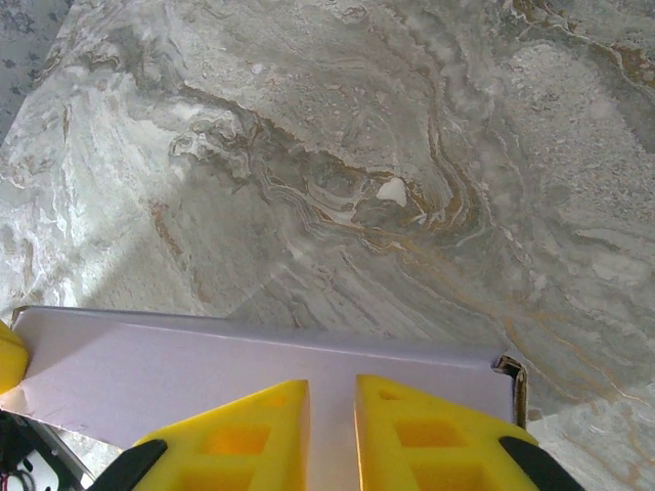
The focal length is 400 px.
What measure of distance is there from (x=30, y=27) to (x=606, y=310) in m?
0.710

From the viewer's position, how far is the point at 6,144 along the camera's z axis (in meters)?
0.504

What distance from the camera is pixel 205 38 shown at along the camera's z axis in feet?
1.281

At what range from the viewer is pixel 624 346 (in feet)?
0.646

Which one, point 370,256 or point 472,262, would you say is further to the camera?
point 370,256

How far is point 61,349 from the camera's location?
0.502 ft

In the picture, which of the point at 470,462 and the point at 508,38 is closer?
the point at 470,462

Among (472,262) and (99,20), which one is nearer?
(472,262)

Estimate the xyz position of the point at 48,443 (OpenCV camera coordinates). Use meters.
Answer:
(-0.246, 0.173, 0.347)

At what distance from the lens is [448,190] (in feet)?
0.830

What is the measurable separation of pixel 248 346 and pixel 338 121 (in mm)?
223

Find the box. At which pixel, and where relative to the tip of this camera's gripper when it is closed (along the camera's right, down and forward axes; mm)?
[256, 368], offset (-22, 0, 22)

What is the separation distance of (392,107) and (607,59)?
0.130 m

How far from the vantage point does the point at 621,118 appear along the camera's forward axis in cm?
22.2

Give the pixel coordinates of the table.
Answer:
(358,153)

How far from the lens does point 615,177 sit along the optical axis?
0.216m

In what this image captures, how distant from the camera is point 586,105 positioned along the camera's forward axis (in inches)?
9.09

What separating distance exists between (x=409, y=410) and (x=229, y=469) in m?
0.033

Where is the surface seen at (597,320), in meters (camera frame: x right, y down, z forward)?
(0.138, 0.039, 0.204)
